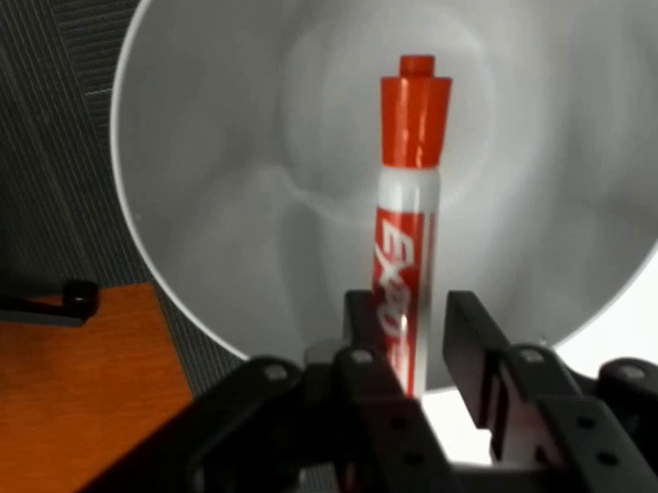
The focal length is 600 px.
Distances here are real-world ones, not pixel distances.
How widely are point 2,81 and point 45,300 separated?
41.4cm

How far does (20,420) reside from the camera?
1.254 m

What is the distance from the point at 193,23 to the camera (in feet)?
0.574

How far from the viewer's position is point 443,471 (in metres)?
0.085

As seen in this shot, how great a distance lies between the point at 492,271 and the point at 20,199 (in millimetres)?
1006

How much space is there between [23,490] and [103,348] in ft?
1.601

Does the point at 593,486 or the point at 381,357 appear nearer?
the point at 593,486

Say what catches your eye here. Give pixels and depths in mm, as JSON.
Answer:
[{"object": "bowl", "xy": [215, 182], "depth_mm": 228}, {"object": "pen", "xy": [412, 138], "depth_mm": 157}]

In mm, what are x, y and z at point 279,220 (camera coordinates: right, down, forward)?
(-21, -11, 250)

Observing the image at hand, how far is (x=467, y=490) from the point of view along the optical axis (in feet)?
0.292

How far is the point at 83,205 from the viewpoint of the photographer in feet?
3.398

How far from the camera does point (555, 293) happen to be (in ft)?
0.716

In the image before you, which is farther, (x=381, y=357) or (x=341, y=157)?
(x=341, y=157)

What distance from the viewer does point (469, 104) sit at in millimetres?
239

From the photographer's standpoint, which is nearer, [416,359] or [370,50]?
[416,359]

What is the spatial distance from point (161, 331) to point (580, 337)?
0.975 m

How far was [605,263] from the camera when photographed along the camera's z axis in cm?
20.6

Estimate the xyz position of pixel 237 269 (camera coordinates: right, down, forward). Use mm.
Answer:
(-36, 9, 231)
